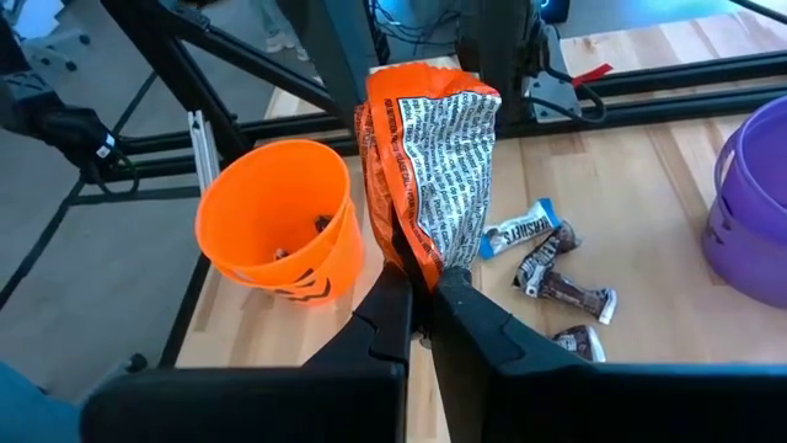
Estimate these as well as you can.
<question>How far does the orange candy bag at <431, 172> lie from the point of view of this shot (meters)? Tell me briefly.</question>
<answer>The orange candy bag at <431, 172> has a depth from the camera of 0.098 m.</answer>
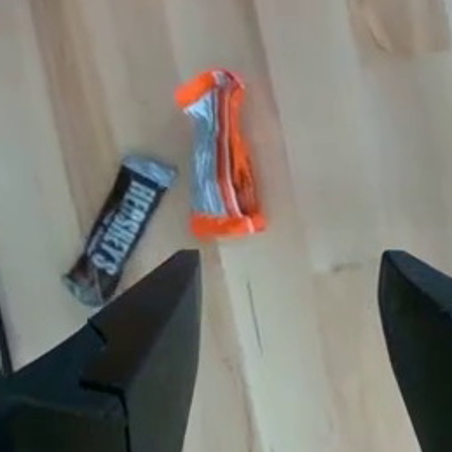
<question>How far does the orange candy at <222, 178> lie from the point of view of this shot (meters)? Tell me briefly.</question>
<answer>The orange candy at <222, 178> has a depth from the camera of 0.273 m.</answer>
